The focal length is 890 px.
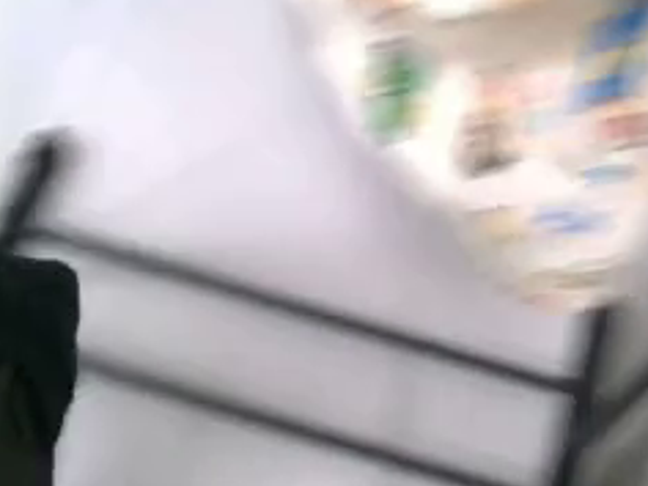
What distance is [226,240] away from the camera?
1.12 meters

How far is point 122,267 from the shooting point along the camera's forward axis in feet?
3.60

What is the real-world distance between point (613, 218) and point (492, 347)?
0.71 m

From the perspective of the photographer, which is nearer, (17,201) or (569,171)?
(569,171)

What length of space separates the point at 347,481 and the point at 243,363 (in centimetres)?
18.6

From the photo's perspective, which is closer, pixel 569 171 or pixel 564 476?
pixel 569 171

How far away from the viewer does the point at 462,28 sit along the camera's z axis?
354 millimetres

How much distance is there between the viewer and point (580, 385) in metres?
1.03

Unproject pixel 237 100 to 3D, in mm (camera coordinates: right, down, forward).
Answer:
(-117, -189, 1215)

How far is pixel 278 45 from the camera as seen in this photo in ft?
4.13

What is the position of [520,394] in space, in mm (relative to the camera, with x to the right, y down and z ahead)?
(231, 179, 1038)

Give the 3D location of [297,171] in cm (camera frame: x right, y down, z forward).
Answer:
(-3.5, -9.0, 116.8)

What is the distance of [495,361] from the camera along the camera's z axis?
105.7 cm

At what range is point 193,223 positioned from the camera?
1130 millimetres

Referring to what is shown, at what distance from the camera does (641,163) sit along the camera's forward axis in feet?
1.08

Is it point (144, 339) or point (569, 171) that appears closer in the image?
point (569, 171)

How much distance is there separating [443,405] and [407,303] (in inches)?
5.30

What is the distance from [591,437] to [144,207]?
0.61 metres

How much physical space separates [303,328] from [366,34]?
2.141ft

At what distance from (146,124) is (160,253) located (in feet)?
0.63

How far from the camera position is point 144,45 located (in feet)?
4.11
